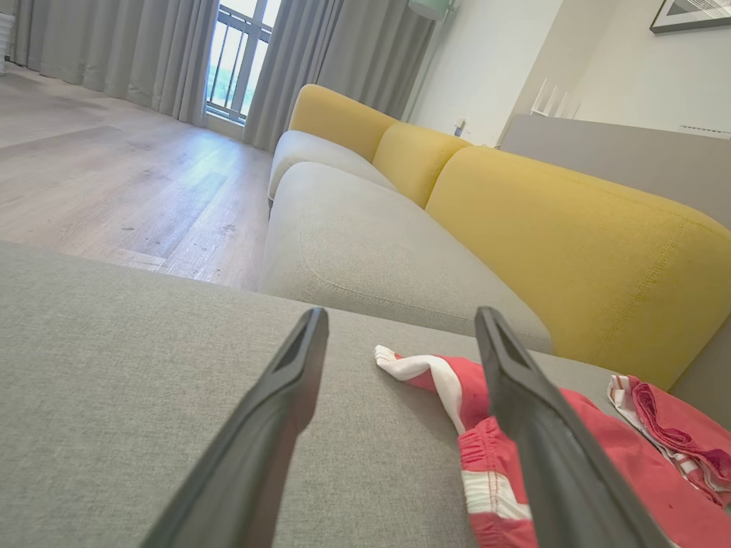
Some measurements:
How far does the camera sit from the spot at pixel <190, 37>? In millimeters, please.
3037mm.
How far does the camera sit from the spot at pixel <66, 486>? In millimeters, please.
166mm.
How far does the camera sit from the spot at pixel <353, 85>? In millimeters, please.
3364mm.
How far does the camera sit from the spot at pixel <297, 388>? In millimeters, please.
79mm.
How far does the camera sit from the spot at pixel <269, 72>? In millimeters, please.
3232mm.
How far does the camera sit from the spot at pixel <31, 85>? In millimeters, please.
2465mm.
